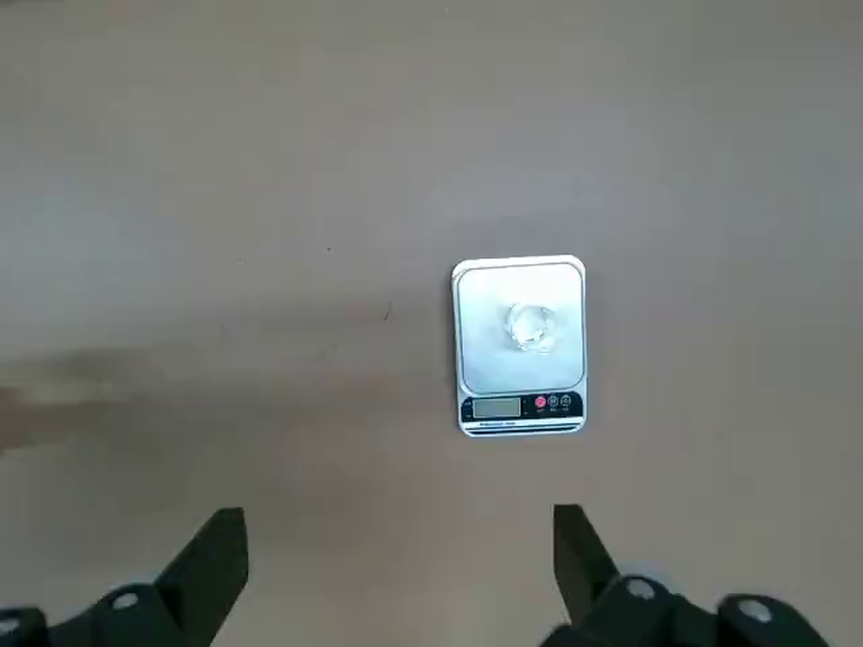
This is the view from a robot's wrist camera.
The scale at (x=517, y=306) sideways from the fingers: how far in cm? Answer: right by 9.8
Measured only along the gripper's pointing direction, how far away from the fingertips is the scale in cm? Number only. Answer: 41.8
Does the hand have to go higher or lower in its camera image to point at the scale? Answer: up
